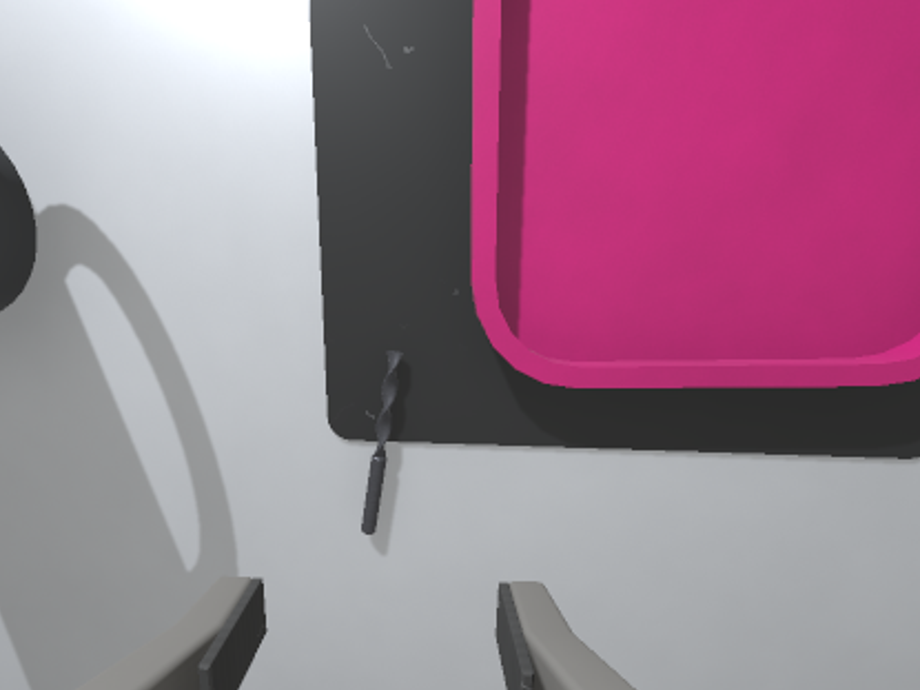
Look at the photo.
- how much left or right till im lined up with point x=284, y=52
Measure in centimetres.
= 3.4 to the left
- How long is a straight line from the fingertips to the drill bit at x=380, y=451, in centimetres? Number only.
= 7.1
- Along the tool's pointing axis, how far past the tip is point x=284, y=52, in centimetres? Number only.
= 7.1
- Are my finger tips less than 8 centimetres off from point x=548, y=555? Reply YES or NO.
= NO
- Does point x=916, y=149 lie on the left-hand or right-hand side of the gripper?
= right
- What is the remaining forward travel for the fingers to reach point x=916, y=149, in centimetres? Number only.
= 5.8
